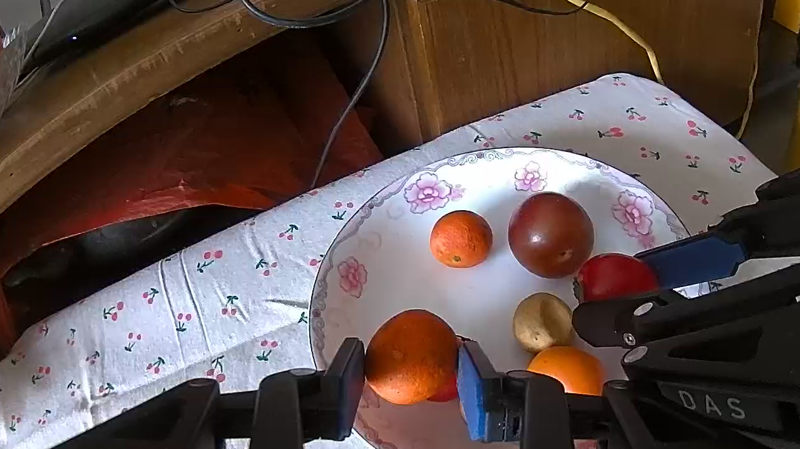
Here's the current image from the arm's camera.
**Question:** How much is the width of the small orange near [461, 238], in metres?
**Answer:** 0.030 metres

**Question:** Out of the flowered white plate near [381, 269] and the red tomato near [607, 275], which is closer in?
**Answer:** the red tomato

